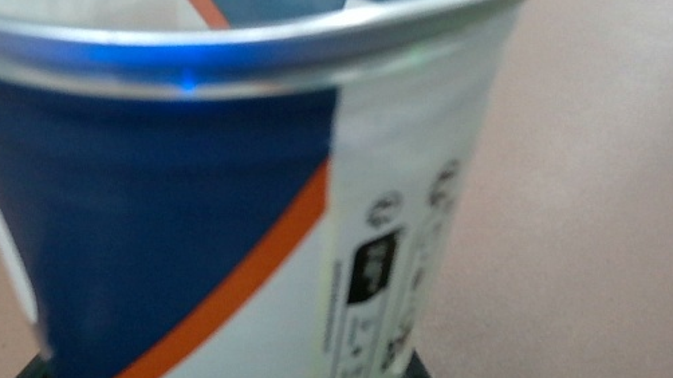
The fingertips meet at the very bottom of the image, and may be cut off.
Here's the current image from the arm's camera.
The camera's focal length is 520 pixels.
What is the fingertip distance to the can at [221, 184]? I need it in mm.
I estimate 107 mm.

